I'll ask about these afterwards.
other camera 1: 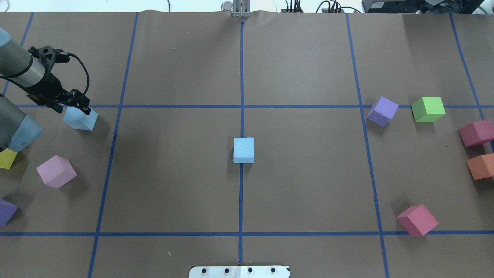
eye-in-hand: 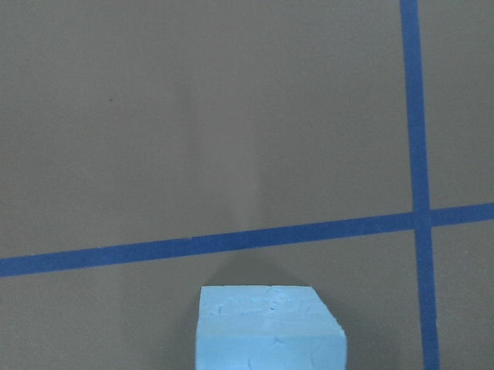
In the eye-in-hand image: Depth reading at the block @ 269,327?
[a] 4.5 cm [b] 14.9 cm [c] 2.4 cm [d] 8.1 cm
b

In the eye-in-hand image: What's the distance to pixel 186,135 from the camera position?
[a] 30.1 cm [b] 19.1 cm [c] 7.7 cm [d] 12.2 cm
b

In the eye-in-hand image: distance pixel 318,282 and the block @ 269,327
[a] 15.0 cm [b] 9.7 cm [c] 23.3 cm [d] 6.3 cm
d

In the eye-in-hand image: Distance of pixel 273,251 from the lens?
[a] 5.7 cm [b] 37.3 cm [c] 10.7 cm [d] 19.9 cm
d

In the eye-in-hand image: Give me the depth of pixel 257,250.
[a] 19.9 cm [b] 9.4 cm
a

